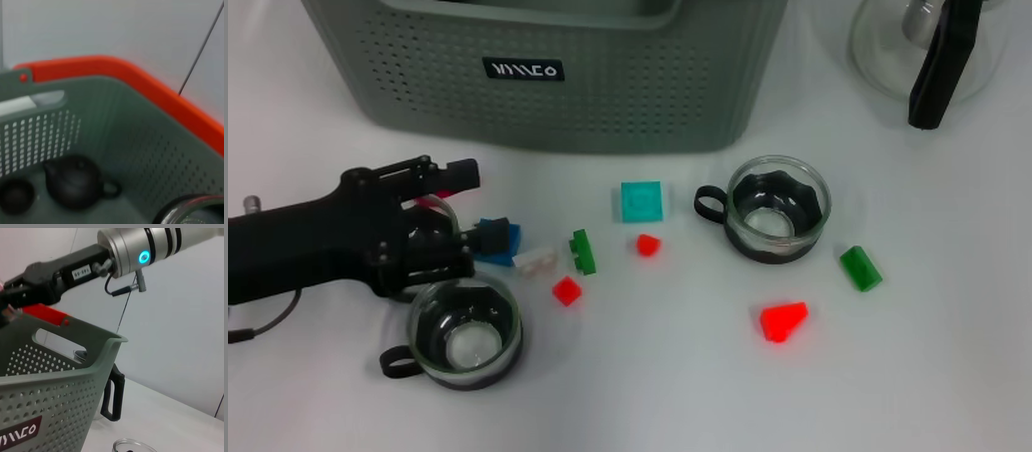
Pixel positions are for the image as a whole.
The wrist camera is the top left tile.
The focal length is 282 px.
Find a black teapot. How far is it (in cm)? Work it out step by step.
Position in the image: (74, 182)
Edge pixels: (76, 155), (88, 207)
Apparent size = sqrt((88 - 76)^2 + (207 - 155)^2) = 53 px
Actual size ≈ 7.3 cm
Distance from the camera = focal length * actual size / apparent size = 282 * 7.3 / 53 = 38.8 cm
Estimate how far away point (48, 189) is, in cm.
39.6
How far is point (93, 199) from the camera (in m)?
0.389
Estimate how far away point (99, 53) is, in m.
0.398
